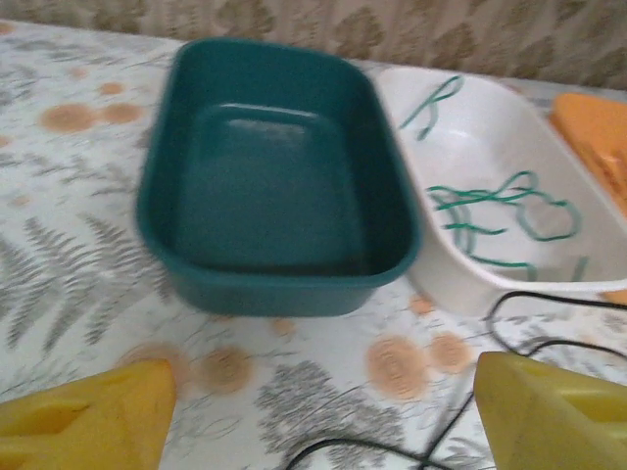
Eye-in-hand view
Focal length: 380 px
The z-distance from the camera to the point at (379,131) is 29.6 centimetres.
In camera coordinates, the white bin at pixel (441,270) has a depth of 24.3 centimetres.
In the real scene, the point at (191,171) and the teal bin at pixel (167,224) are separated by 7.5 centimetres, point to point.
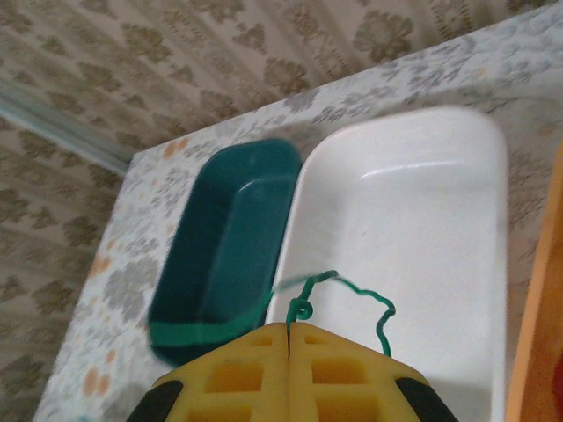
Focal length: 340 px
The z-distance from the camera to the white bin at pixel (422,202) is 30.0 centimetres.
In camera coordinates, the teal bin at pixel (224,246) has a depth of 43.6 centimetres.
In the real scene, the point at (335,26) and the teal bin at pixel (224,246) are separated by 29.2 centimetres, point to point.
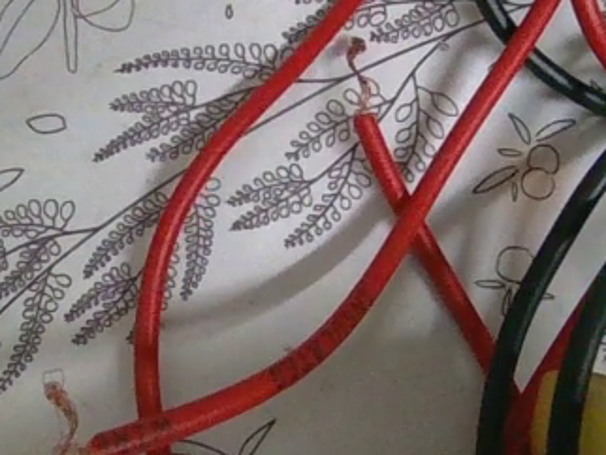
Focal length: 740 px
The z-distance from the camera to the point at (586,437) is 8.7 centimetres.
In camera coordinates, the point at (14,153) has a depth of 10.1 centimetres.
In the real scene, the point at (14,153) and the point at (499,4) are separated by 7.6 centimetres, point to point.
